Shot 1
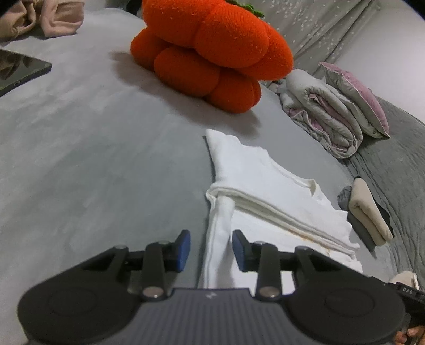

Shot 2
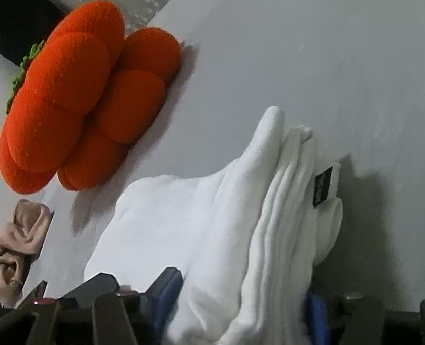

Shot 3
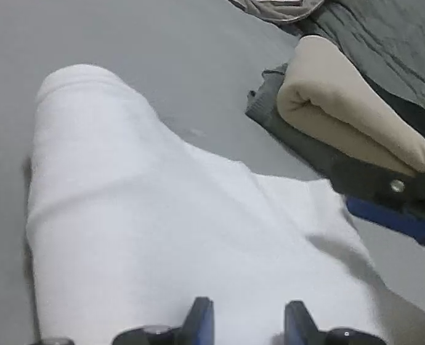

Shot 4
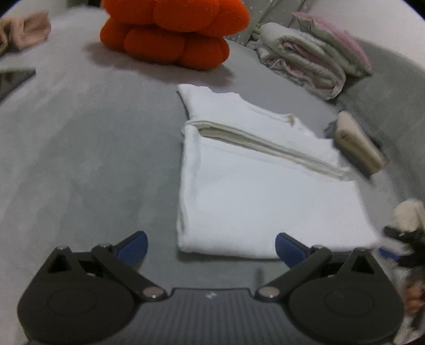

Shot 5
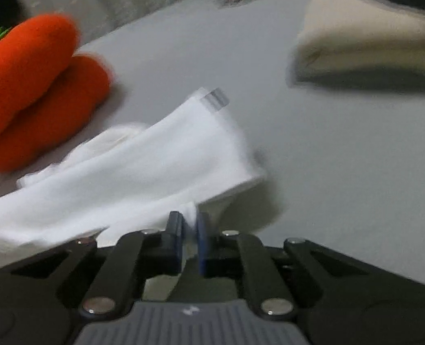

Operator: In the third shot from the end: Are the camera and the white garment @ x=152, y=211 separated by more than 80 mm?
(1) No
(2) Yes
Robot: 2
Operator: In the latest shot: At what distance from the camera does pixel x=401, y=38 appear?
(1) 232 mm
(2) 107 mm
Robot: 1
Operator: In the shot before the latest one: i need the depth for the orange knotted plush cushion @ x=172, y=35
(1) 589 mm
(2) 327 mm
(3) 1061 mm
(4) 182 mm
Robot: 2
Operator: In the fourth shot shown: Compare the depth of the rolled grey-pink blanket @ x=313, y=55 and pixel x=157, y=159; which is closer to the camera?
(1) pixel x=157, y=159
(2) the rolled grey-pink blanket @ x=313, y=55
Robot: 1
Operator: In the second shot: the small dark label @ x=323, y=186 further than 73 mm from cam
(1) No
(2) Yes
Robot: 2
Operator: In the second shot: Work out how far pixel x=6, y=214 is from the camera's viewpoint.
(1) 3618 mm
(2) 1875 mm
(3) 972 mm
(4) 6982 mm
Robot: 2
